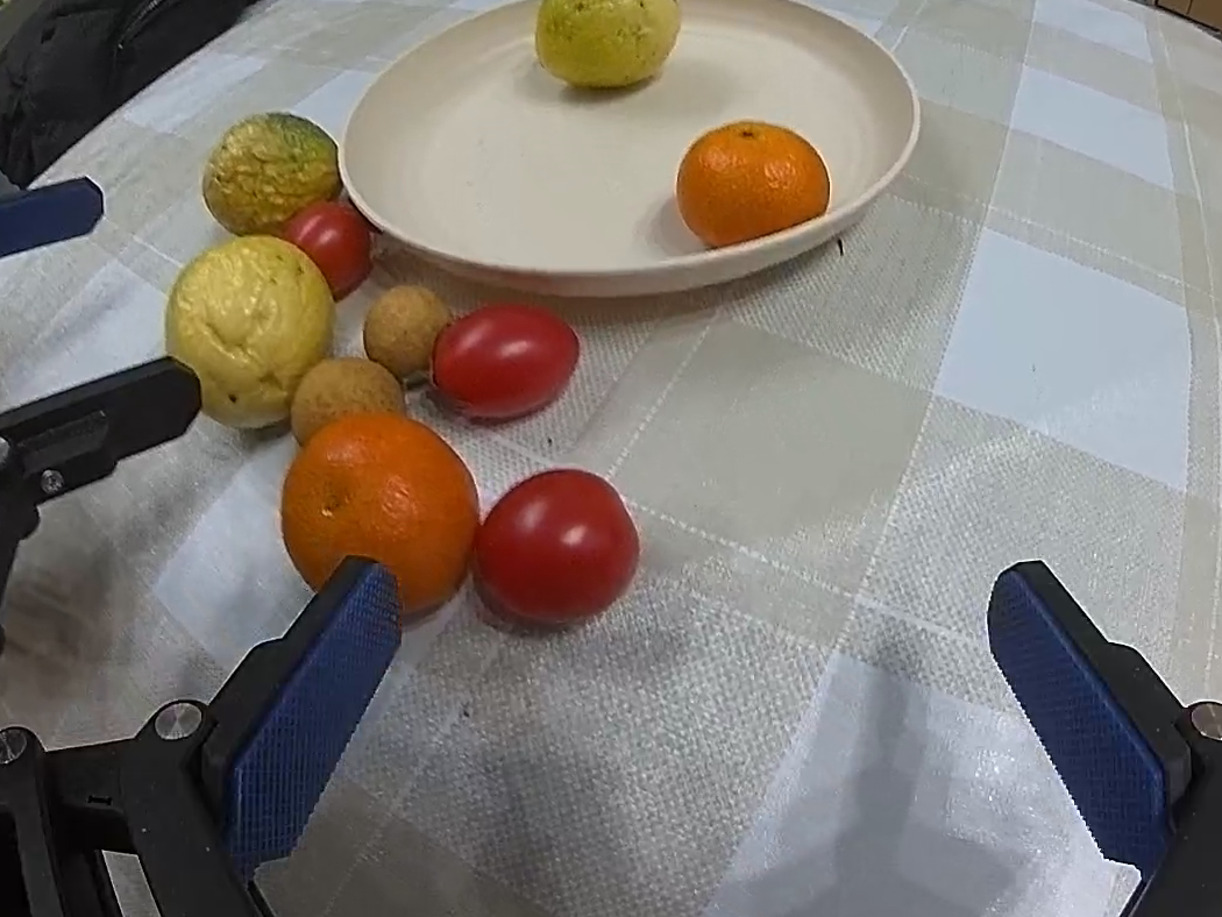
If a cord tied at the lens exactly reached the yellow citrus, would it be too short for the large yellow fruit located at x=249, y=329?
A: no
B: yes

A: no

To reach the large yellow fruit located at x=249, y=329 starting at the small orange located at x=752, y=183, which would be the wrong way to move in the image, left or right?
A: left
B: right

B: right

Scanning the image from left to right, is the yellow citrus passed before the large yellow fruit located at x=249, y=329?
A: yes
B: no

B: no

Would a depth camera at this viewpoint give the yellow citrus a greater depth reading than the large yellow fruit located at x=249, y=329?
A: yes
B: no

A: yes

If the yellow citrus stays put and the green-yellow wrinkled fruit located at x=270, y=171 is nudged sideways toward it, is the green-yellow wrinkled fruit located at x=270, y=171 nudged left or right?
A: left
B: right

B: right

Looking through the camera, which side of the small orange located at x=752, y=183 does the green-yellow wrinkled fruit located at x=270, y=171 not sit on, right or left?
A: left
B: right

B: right

